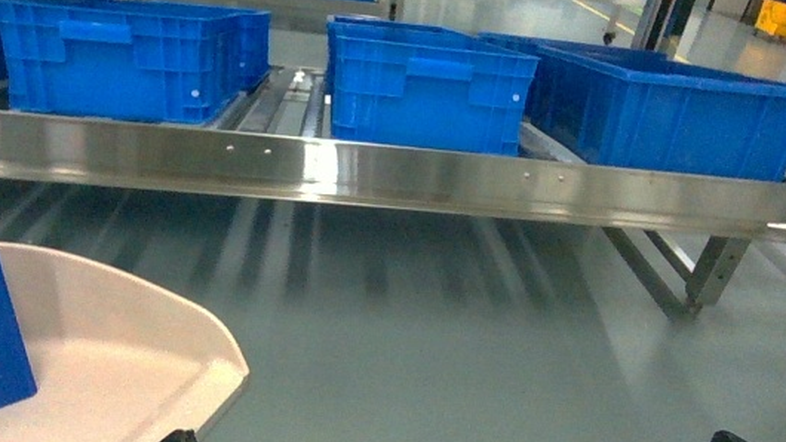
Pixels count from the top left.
fingertips → the tray at (77, 383) (meters) ... 0.239
